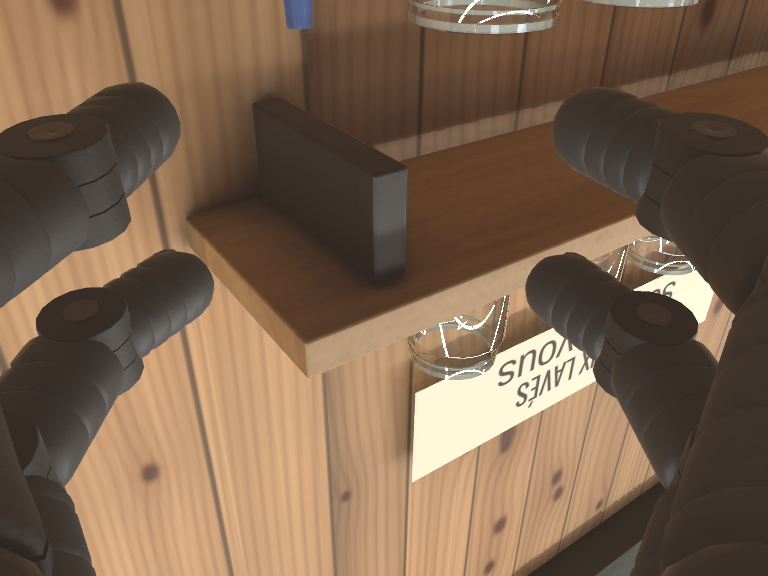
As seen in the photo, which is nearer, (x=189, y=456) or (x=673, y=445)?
(x=673, y=445)

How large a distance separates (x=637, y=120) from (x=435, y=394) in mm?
530

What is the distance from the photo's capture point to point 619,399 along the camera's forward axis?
12.1cm

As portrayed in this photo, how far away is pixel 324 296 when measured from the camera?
32.2cm

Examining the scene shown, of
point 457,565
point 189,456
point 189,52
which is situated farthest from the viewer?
point 457,565

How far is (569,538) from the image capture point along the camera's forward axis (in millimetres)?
1044

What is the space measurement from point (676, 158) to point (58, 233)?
0.091 metres

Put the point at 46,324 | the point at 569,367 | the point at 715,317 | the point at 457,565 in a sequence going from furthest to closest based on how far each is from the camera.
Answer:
the point at 715,317
the point at 457,565
the point at 569,367
the point at 46,324

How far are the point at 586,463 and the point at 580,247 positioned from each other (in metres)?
0.656

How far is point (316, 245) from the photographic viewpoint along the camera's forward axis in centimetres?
36.4

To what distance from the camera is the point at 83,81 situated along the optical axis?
1.085 feet

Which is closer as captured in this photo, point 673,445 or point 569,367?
point 673,445

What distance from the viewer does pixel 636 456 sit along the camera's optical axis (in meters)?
1.050

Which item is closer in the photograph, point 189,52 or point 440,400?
point 189,52

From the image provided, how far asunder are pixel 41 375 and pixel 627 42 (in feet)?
1.947

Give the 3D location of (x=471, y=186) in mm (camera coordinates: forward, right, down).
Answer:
(431, 57, -66)

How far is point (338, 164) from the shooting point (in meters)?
0.320

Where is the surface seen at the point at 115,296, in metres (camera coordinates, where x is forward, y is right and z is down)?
(0.128, -0.052, 0.002)

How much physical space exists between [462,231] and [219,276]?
0.140 m

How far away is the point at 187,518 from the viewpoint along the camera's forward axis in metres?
0.512

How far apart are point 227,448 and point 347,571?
0.292m

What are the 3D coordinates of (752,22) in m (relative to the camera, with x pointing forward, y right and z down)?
(0.682, 0.380, -0.274)

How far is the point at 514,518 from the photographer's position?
0.895 metres
